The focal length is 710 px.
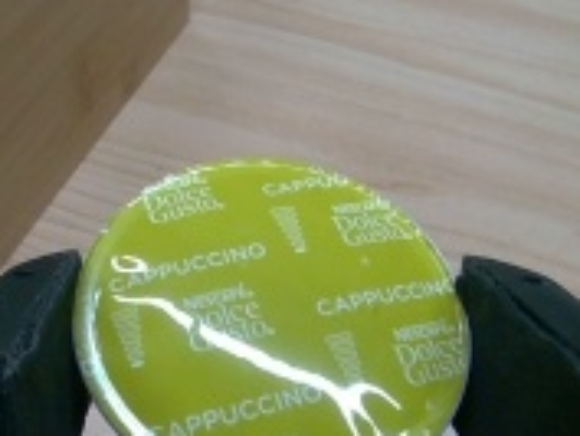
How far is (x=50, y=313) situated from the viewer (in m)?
0.08

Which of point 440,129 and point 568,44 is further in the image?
point 568,44

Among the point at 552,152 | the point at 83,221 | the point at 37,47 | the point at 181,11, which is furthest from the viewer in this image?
the point at 181,11

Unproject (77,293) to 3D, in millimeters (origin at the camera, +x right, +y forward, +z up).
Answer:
(-26, 85, -9)

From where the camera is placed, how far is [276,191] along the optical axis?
95 mm

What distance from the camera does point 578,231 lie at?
0.21 meters

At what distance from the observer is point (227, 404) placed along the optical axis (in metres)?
0.08

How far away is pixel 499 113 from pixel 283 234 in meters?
0.17

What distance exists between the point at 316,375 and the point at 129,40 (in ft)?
0.57

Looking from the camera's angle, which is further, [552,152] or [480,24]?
[480,24]

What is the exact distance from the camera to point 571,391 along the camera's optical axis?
7.3 cm

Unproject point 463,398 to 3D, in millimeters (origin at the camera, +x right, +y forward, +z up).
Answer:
(22, 91, -23)

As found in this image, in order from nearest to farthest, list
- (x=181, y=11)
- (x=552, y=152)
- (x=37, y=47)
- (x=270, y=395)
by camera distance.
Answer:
(x=270, y=395)
(x=37, y=47)
(x=552, y=152)
(x=181, y=11)

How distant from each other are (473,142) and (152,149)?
0.335 feet

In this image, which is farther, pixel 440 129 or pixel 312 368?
pixel 440 129

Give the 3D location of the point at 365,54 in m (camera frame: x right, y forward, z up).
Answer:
(0.026, 0.264, 0.058)

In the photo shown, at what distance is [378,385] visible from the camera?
0.08 metres

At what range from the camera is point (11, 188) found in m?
0.19

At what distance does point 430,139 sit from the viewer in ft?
0.78

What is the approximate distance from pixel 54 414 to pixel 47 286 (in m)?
0.02

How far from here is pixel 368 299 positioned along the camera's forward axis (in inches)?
3.42

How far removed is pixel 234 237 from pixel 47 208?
13.6 centimetres

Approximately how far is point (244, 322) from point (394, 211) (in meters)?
0.03
